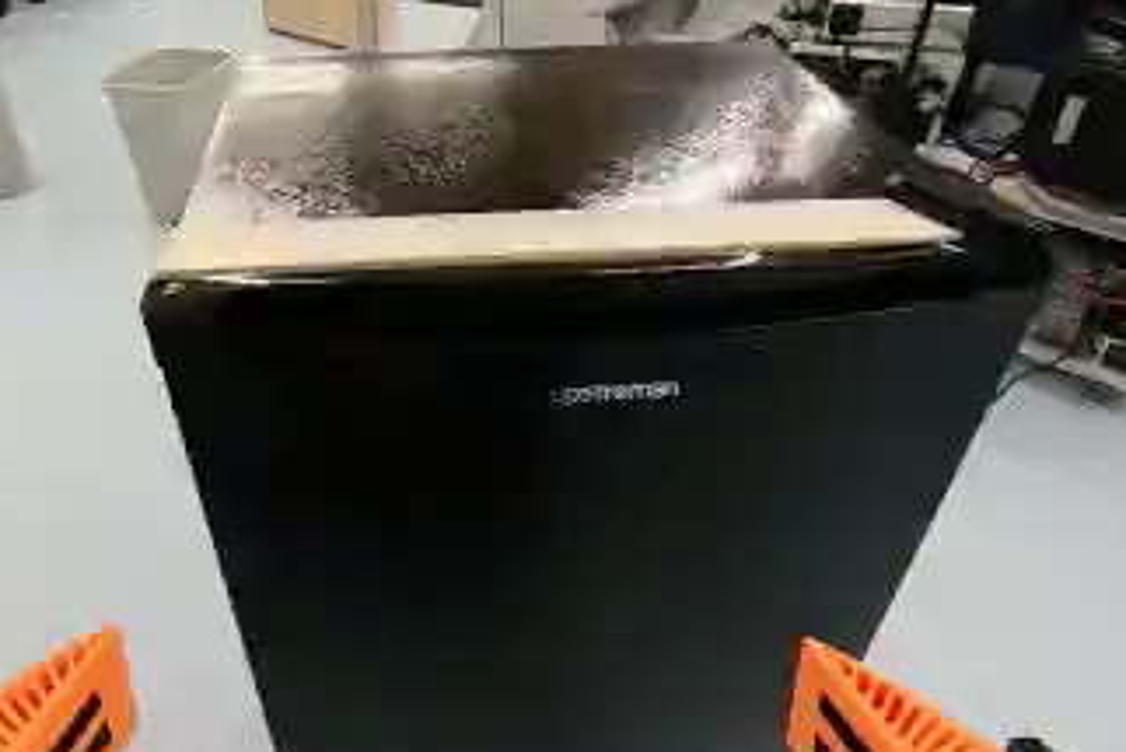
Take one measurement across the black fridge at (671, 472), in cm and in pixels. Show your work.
Physical size ≈ 46.2 cm
Endpoints: (205, 513), (971, 447)
Size in pixels = √((971 - 205)² + (513 - 447)²) = 769 px
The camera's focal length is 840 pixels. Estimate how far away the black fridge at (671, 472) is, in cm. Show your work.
Distance from the camera = focal length · physical size / size in pixels = 840 · 46.2 / 769 = 50.5 cm
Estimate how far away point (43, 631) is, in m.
1.260
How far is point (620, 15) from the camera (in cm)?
364.6
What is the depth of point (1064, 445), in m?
1.575
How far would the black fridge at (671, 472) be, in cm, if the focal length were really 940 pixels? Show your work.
Distance from the camera = focal length · physical size / size in pixels = 940 · 46.2 / 769 = 56.5 cm
